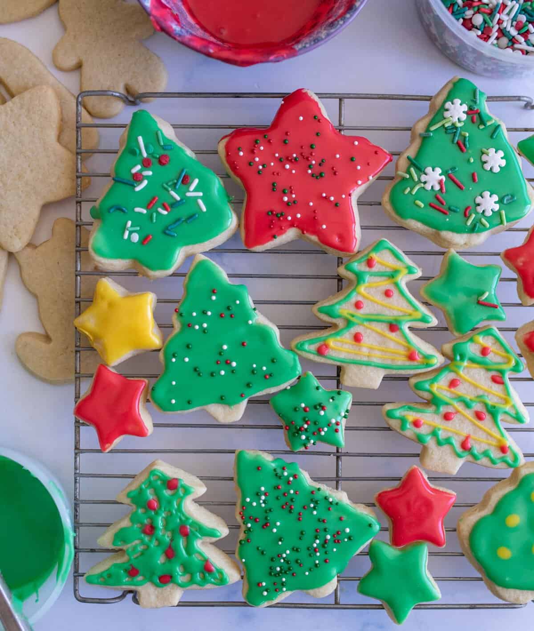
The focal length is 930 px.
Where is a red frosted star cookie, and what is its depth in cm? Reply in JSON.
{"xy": [301, 177], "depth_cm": 49.3}
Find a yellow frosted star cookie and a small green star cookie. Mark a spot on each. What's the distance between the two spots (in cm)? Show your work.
Yellow frosted star cookie: pixel (120, 322), depth ≈ 48.8 cm
Small green star cookie: pixel (464, 293), depth ≈ 49.1 cm
Difference in the image plane ≈ 18.3 cm
Depth difference = 49.1 - 48.8 = 0.3 cm
Straight-line distance = √(difference in the image plane² + depth difference²) = √(18.3² + 0.3²) = 18.3 cm
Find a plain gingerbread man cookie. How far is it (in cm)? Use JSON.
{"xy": [54, 305], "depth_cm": 51.7}
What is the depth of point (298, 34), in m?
0.486
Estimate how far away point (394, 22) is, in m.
0.520
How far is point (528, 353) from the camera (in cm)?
49.8
